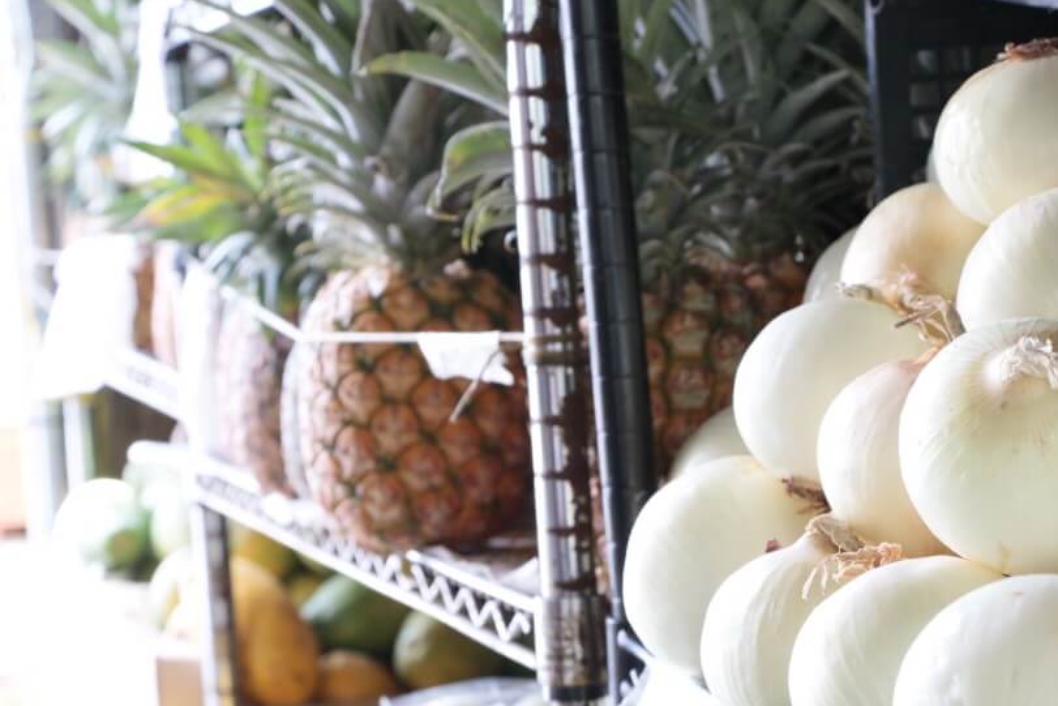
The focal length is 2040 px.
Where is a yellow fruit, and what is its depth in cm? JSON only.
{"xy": [272, 640], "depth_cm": 154.8}
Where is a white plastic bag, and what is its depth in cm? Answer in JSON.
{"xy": [89, 315], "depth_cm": 172.1}
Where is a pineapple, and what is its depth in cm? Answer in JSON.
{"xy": [239, 260], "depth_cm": 150.4}
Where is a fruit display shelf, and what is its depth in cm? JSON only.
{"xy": [389, 573], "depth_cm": 127.3}
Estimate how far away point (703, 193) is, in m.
1.172
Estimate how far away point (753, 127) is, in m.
1.171
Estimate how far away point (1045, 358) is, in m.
0.824
